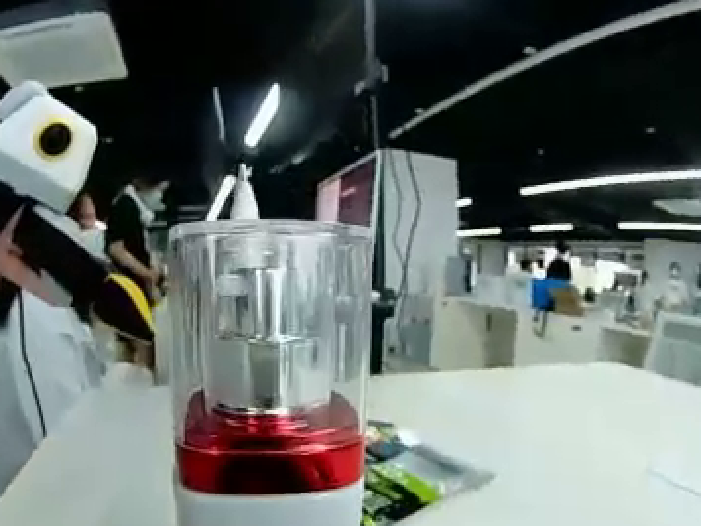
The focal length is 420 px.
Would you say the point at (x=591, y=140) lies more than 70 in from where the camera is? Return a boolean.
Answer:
True
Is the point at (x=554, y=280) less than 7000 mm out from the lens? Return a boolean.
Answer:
True
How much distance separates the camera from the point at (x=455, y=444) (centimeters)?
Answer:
38.7 cm
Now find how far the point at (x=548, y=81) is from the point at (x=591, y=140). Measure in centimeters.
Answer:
136.0 cm
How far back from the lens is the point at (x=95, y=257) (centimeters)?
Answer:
22.0 cm
